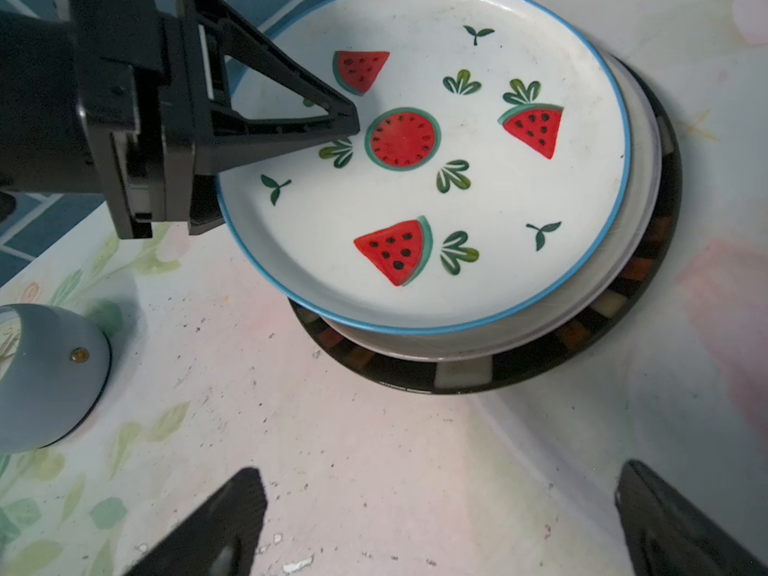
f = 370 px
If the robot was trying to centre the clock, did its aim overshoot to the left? no
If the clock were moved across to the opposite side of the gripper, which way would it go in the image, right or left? right
